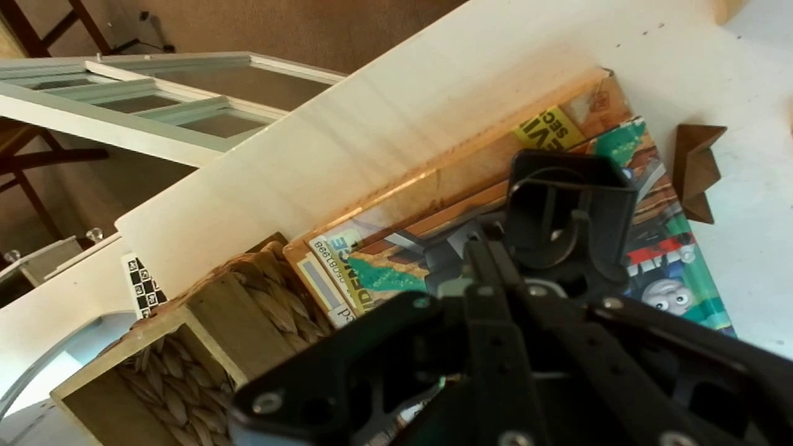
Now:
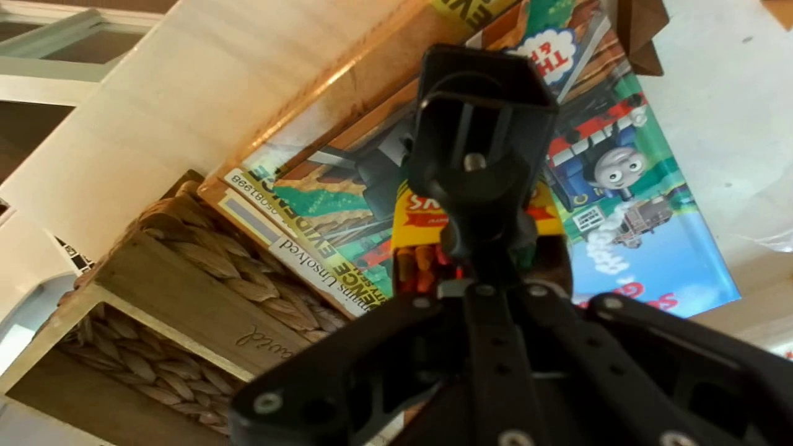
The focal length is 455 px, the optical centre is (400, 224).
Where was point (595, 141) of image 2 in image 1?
[644, 269]
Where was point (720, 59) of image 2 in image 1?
[770, 220]
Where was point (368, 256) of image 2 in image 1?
hidden
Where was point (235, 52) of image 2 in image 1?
[342, 144]
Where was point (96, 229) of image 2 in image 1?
[181, 269]
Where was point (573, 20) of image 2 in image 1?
[632, 162]
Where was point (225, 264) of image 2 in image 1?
[288, 319]
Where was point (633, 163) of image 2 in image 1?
[680, 296]
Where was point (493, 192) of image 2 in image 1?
moved
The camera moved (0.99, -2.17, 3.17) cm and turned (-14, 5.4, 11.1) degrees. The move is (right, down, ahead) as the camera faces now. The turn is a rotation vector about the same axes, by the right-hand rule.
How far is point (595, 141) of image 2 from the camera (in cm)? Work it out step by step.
Same point in image 1: (644, 269)
Lens distortion: small
With the camera's turn undone = (644, 269) rotated by (14, -5.4, -11.1) degrees = (588, 116)
Parallax in y = 116 - 141 = -25 px
Pixels from centre = 116 - 224 = -108 px
Depth = (focal length * move down - pixels from centre * move ahead) / parallax = (455 * (-2.17) - (-108) * 3.17) / (-25) = (-987.35 - (-342.36)) / (-25) = -644.99 / (-25) = 25.8 cm
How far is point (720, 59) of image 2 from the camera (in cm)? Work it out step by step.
Same point in image 1: (770, 220)
Lens distortion: small
With the camera's turn undone = (770, 220) rotated by (14, -5.4, -11.1) degrees = (702, 44)
Parallax in x = 702 - 720 = -18 px
Pixels from centre = 702 - 400 = 302 px
Depth = (focal length * move right - pixels from centre * move ahead) / parallax = (455 * 0.99 - 302 * 3.17) / (-18) = (450.45 - 957.34) / (-18) = -506.89 / (-18) = 28.2 cm
